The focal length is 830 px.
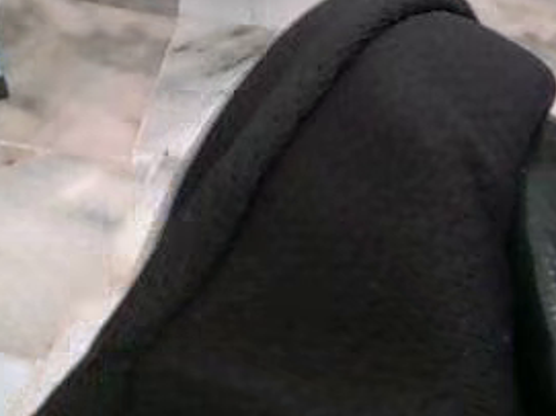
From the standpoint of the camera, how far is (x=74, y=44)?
1306mm

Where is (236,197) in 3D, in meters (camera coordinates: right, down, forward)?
(-0.003, -0.001, 0.066)

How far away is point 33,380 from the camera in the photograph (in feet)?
2.95

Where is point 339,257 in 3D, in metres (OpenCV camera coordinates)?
(0.005, 0.004, 0.063)

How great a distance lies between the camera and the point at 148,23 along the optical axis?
1338mm

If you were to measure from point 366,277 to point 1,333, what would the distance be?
0.94m

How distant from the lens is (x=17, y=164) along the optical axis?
1.13 meters

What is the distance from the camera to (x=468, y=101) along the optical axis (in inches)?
2.82

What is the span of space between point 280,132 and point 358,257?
0.01 m

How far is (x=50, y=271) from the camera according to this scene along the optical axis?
3.274 feet

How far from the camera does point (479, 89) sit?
0.07 metres

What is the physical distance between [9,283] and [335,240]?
98.2 cm

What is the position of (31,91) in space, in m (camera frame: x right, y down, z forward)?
(-0.356, -0.171, 1.231)

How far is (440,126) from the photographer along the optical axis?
0.220 feet

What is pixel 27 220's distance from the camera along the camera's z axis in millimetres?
1057
